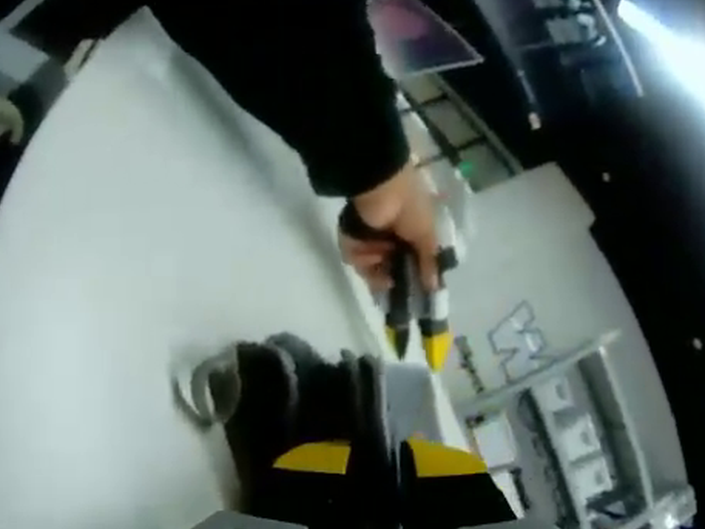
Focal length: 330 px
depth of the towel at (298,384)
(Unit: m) 0.121
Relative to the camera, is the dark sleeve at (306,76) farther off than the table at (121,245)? Yes
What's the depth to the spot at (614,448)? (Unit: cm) 167.3
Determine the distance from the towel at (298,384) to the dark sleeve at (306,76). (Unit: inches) 7.9
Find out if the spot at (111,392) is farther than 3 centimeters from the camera Yes
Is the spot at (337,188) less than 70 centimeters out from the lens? Yes
